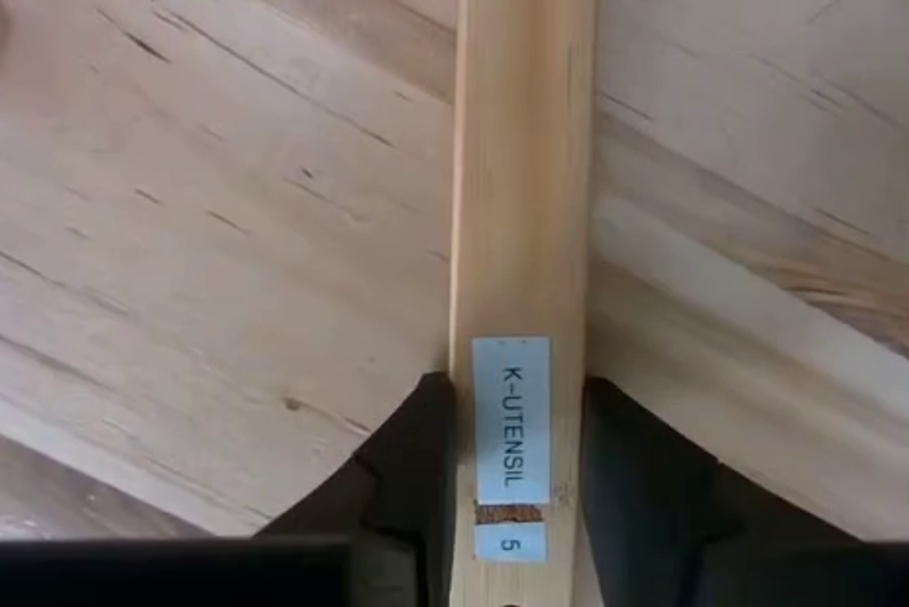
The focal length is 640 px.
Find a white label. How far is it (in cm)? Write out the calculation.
Location: (511, 358)
Edges: (476, 421), (548, 421)
Apparent size = 548 - 476 = 72 px
Actual size: about 1.1 cm
Distance = focal length * actual size / apparent size = 640 * 1.1 / 72 = 9.8 cm
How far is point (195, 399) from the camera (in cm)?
8.3
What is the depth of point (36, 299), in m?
0.08
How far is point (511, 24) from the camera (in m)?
0.08
